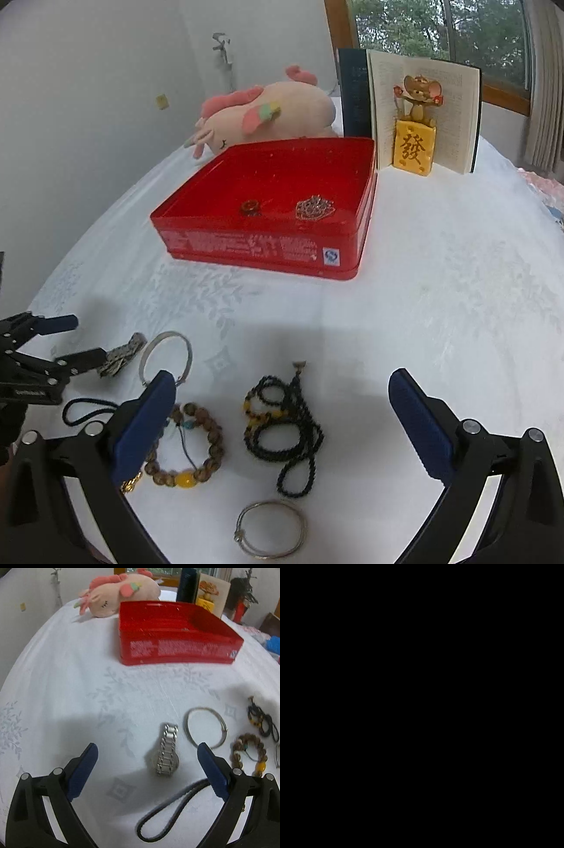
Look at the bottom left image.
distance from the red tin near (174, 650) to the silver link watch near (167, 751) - 160 mm
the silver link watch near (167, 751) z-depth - 134 mm
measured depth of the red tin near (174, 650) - 202 mm
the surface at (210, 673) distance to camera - 213 mm
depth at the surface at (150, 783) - 126 mm
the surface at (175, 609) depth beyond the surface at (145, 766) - 176 mm
